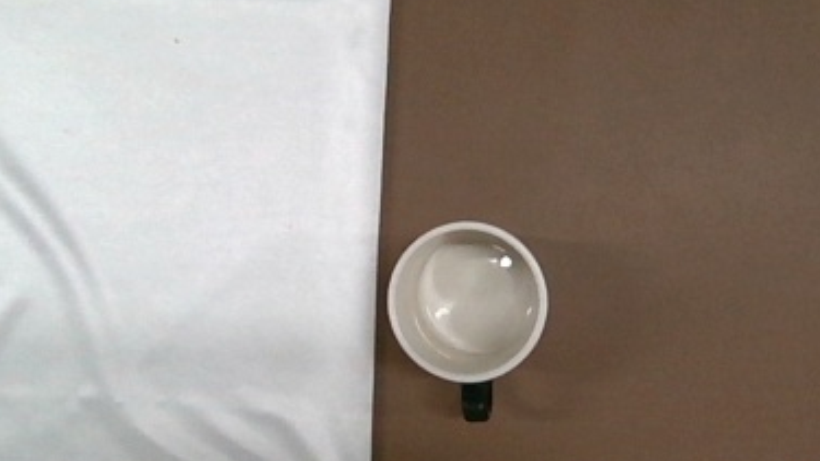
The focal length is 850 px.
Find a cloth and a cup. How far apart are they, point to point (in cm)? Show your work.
Cloth: at (95, 138), depth ≈ 58.5 cm
Cup: at (469, 293), depth ≈ 58.2 cm
Offset across the image ≈ 28.2 cm
Depth offset = 58.5 - 58.2 = 0.3 cm
Distance = √(offset across the image² + depth offset²) = √(28.2² + 0.3²) = 28.2 cm
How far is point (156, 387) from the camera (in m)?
0.60
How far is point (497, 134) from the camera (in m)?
0.57
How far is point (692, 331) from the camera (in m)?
0.58
